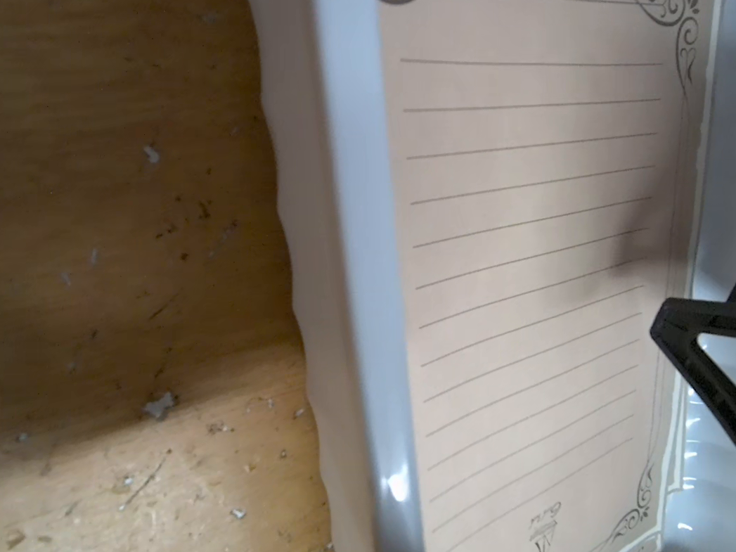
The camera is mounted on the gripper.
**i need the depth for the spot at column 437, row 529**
0.163 m

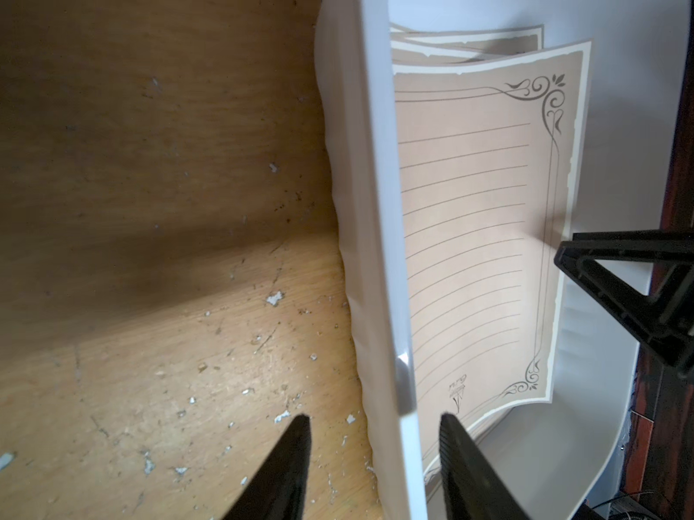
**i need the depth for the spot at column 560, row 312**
0.249 m

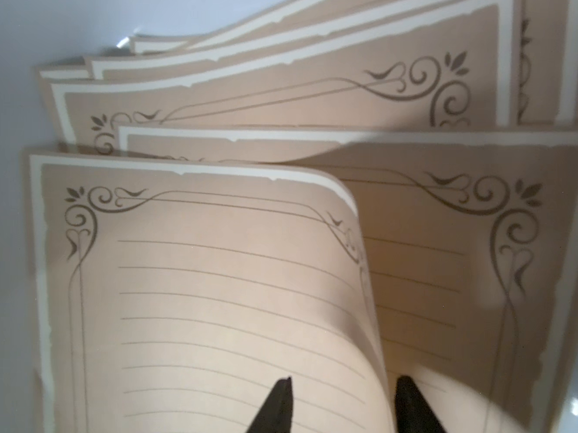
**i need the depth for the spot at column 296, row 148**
0.110 m

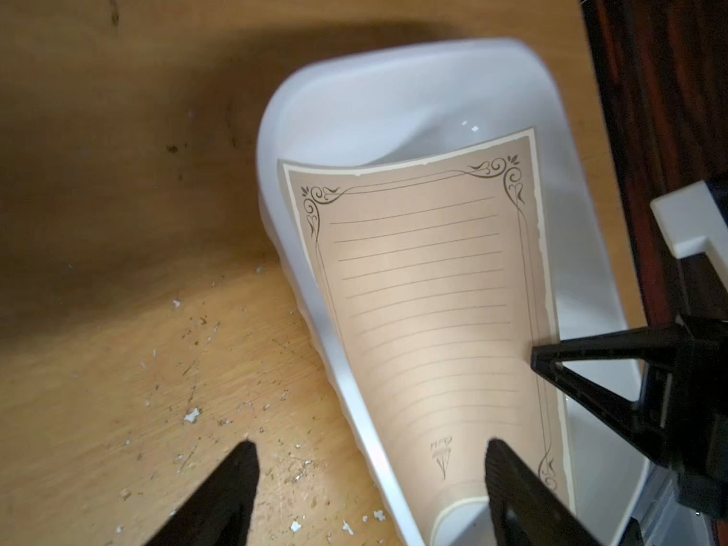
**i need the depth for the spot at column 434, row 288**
0.235 m

